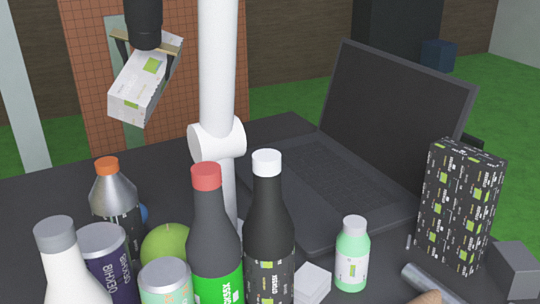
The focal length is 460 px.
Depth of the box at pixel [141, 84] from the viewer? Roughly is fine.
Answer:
~84 cm.
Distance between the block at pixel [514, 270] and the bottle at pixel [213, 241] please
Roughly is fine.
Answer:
~39 cm.
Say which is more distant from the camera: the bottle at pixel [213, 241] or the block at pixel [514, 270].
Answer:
The block.
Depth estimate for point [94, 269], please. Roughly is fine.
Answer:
~51 cm.
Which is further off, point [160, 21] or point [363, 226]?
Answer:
Point [160, 21].
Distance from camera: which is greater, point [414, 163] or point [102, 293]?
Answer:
Point [414, 163].
